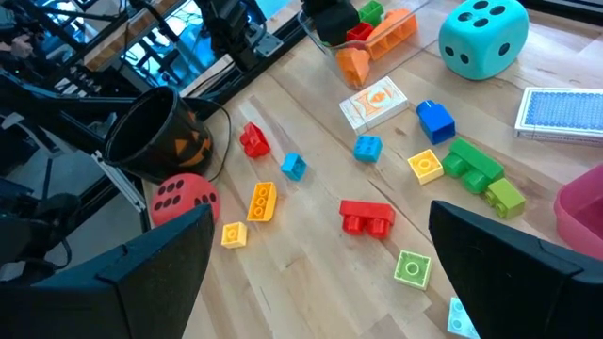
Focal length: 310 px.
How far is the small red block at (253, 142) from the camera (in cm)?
59.3
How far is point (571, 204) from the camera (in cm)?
29.1
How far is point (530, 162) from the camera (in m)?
0.352
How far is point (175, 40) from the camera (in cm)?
265.6
